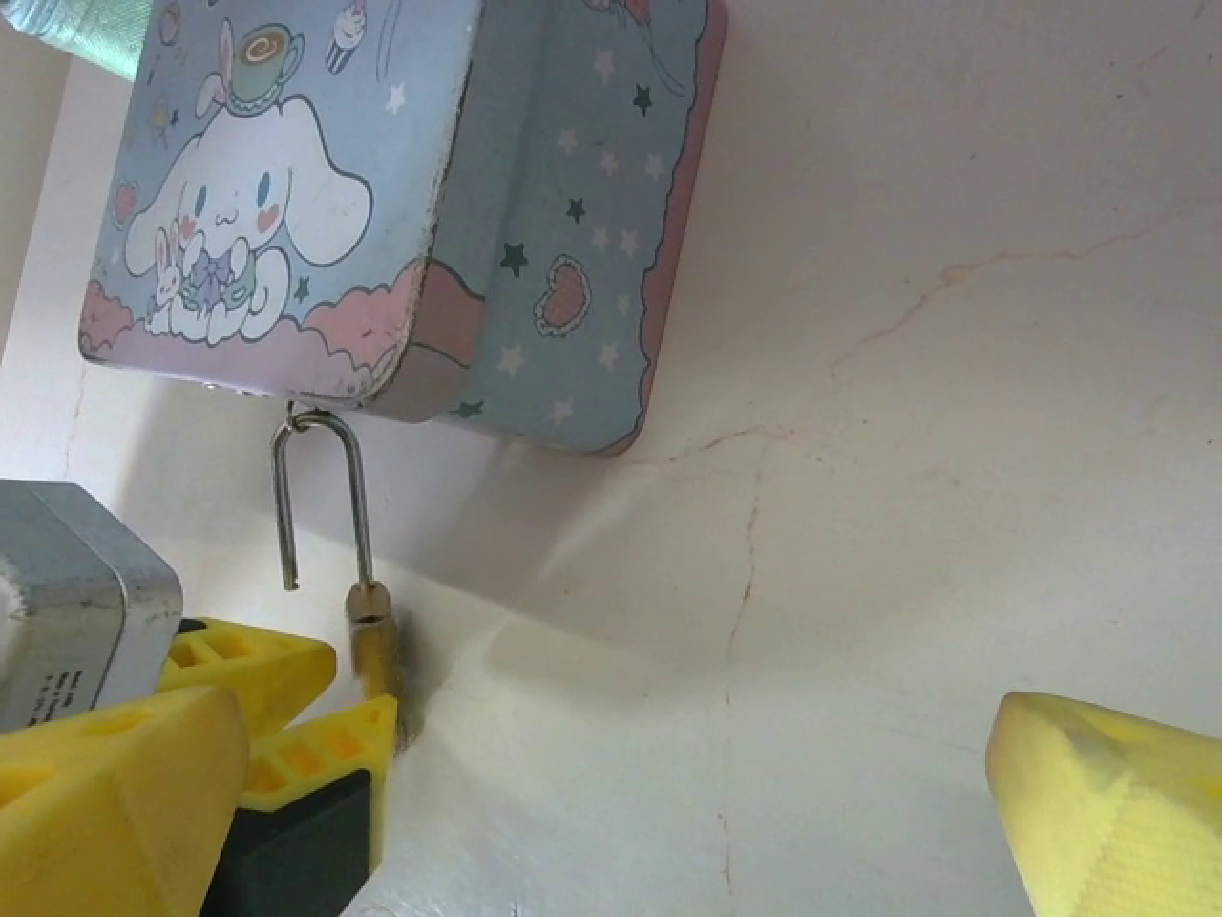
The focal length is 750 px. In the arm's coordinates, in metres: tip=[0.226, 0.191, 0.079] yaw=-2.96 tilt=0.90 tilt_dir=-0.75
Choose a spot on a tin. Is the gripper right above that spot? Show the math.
Tin: at (411, 191)
Going straight down, the gripper lands at: (828, 689)
Error right in the image ≈ -0.041 m
Error up in the image ≈ 0.087 m
Image right, in the arm's axes = (cos(yaw), sin(yaw)) = (cos(-2.96), sin(-2.96)) = (-0.984, -0.181)
Image up, in the arm's axes = (-sin(yaw), cos(yaw)) = (0.181, -0.984)
Move = error right × image right + error up × image up = -0.041 × (-0.984, -0.181) + 0.087 × (0.181, -0.984) = (0.056, -0.078) m
Target = tip + move = (0.226, 0.191) + (0.056, -0.078) = (0.282, 0.113) m
Distance to move = √(0.056² + (-0.078)²) = 0.096 m
Lined up (within 0.02 m)? 0.096 ≥ 0.02, so no
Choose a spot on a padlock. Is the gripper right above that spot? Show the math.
Padlock: at (373, 633)
Going straight down, the gripper lands at: (828, 689)
Error right in the image ≈ -0.124 m
Error up in the image ≈ 0.010 m
Image right, in the arm's axes = (cos(yaw), sin(yaw)) = (cos(-2.96), sin(-2.96)) = (-0.984, -0.181)
Image up, in the arm's axes = (-sin(yaw), cos(yaw)) = (0.181, -0.984)
Move = error right × image right + error up × image up = -0.124 × (-0.984, -0.181) + 0.010 × (0.181, -0.984) = (0.124, 0.013) m
Target = tip + move = (0.226, 0.191) + (0.124, 0.013) = (0.350, 0.204) m
Distance to move = √(0.124² + 0.013²) = 0.125 m
Lined up (within 0.02 m)? 0.125 ≥ 0.02, so no
